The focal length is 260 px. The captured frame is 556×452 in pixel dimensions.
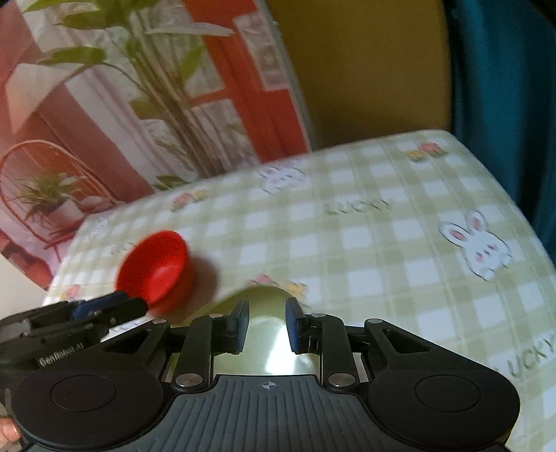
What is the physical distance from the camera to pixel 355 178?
38.0 centimetres

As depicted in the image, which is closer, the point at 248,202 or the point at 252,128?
the point at 248,202

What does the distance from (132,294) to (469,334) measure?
415 millimetres

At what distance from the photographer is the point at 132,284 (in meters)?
0.338

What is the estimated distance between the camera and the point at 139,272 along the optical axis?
1.157 ft

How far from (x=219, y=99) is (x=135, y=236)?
0.313m

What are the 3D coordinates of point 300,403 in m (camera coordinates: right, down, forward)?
(0.008, 0.035, 0.049)

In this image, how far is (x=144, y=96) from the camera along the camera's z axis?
40.7 centimetres

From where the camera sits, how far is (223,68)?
0.376 m

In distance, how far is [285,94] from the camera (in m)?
0.413

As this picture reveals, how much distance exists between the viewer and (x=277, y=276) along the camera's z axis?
31.3 cm

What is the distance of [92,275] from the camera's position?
17.79 inches

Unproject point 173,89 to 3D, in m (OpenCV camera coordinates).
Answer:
(-0.172, -0.286, 0.403)

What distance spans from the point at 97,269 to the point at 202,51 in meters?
0.465

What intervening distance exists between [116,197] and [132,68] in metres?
0.383

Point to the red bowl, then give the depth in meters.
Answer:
[156, 269], 0.367 meters

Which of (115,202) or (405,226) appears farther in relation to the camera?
(115,202)

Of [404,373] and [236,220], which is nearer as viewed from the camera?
[404,373]

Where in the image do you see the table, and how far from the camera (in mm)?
(382, 243), 291 mm

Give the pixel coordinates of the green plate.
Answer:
(265,333)
